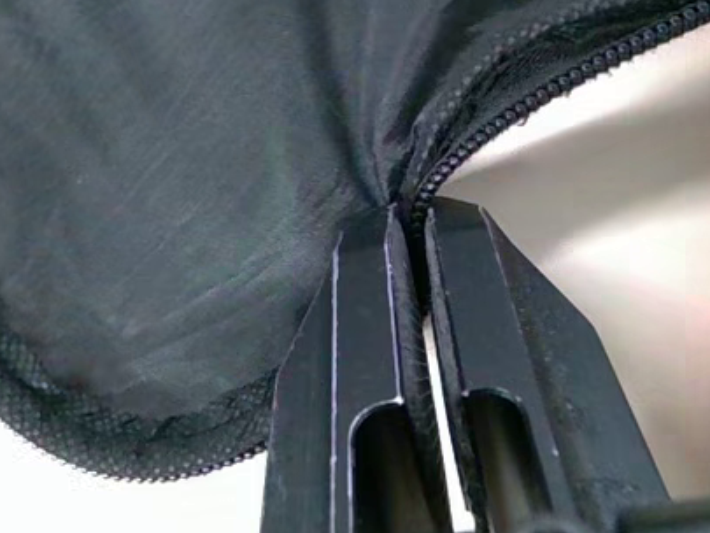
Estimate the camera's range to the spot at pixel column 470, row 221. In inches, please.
The distance from the camera to the spot at pixel column 470, row 221 is 3.2 inches.
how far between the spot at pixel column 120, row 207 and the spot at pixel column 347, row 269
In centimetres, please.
The distance separating the spot at pixel column 120, row 207 and the spot at pixel column 347, row 269 is roughly 6.1 centimetres.
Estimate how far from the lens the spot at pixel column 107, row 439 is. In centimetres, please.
The spot at pixel column 107, row 439 appears at a camera distance of 11.6 centimetres.
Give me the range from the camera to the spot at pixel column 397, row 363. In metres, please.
The spot at pixel column 397, row 363 sits 0.068 metres from the camera.
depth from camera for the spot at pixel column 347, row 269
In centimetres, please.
Measured from the camera, the spot at pixel column 347, row 269 is 7.8 centimetres away.
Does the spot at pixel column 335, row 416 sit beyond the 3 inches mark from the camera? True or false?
false
